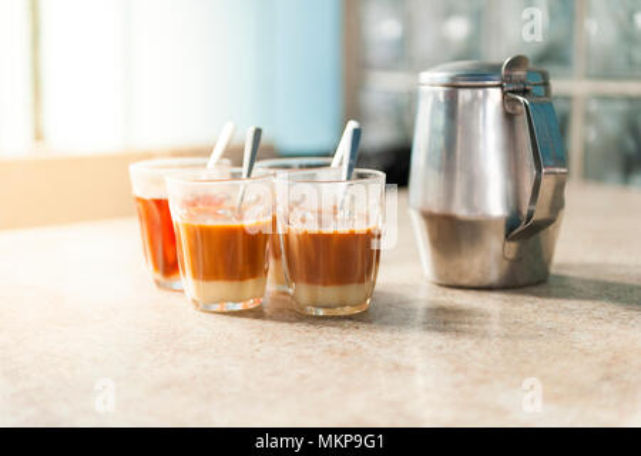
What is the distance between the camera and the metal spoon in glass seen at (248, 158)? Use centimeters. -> 81.7 cm, roughly.
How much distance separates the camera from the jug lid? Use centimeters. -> About 84.9 cm from the camera.
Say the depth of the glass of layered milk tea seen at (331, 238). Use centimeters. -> About 78.7 cm from the camera.
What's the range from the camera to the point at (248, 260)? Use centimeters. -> I'd estimate 80.2 cm.
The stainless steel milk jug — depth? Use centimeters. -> Approximately 85.0 cm.
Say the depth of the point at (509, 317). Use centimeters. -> I'd say 80.3 cm.
